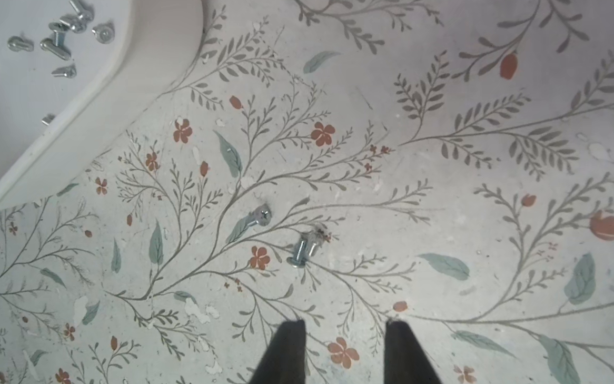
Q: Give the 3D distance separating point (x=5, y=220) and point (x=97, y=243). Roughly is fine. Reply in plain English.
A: Estimated: 13 centimetres.
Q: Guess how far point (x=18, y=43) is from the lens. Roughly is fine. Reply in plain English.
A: Point (x=18, y=43) sits about 30 centimetres away.
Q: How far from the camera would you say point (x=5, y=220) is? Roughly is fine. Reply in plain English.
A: It's 37 centimetres away.
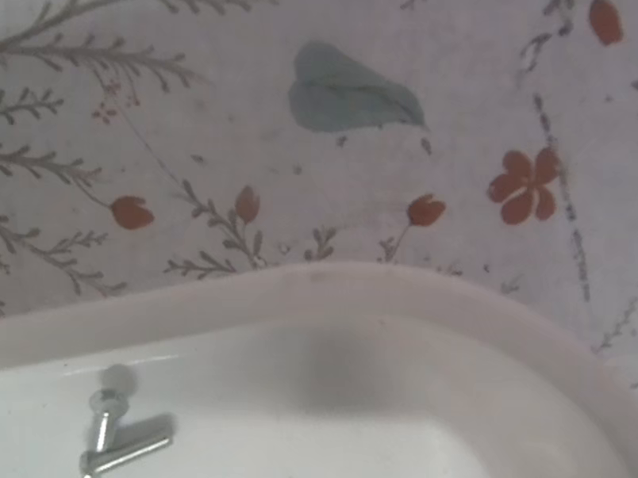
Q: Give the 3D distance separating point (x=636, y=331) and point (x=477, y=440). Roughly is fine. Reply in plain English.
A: Estimated: 4 centimetres.
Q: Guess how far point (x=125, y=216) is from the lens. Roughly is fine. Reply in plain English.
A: Point (x=125, y=216) sits about 13 centimetres away.
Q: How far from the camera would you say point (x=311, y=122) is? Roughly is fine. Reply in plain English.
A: It's 13 centimetres away.
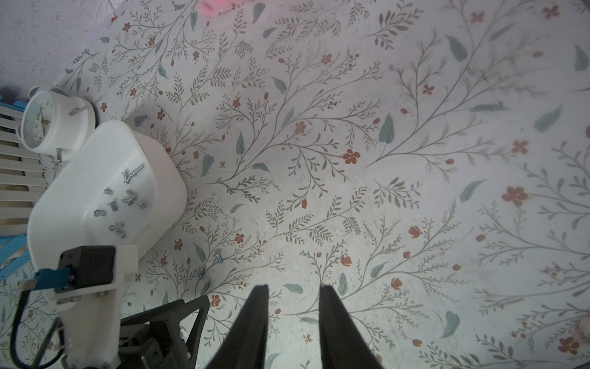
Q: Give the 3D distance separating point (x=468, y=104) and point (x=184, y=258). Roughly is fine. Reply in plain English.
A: Estimated: 41 centimetres.
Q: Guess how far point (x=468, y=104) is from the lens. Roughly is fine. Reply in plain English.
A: Point (x=468, y=104) sits about 22 centimetres away.
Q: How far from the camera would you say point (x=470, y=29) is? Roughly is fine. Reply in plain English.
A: It's 23 centimetres away.
